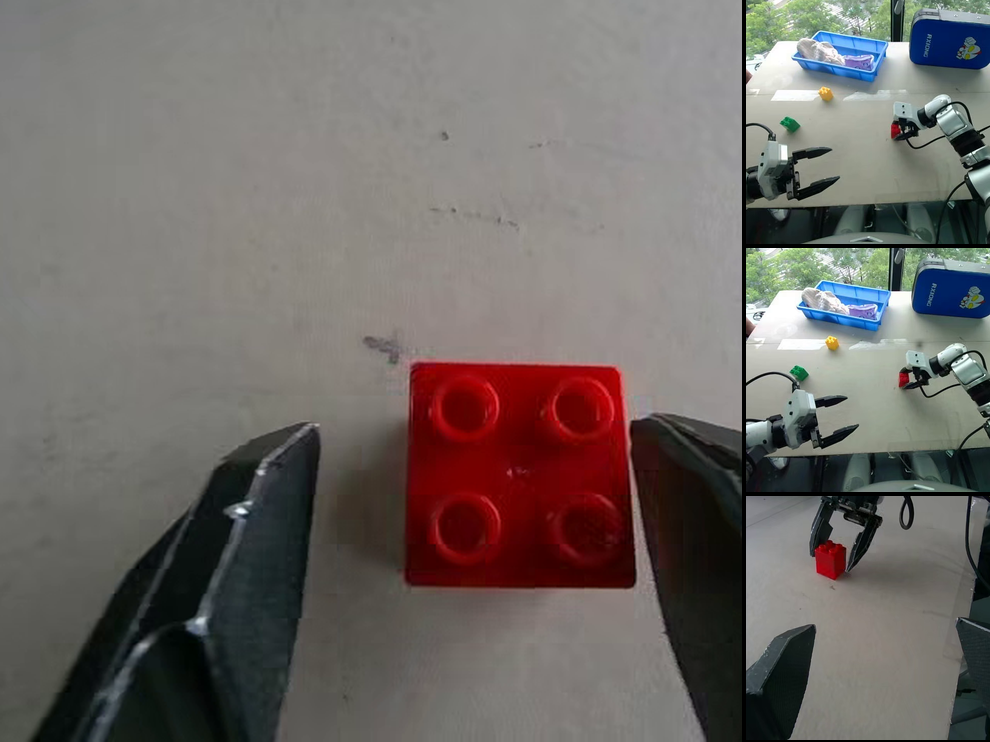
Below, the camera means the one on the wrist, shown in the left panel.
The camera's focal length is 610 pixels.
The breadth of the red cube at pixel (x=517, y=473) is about 3.5 cm.
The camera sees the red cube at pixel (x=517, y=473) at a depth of 9.6 cm.
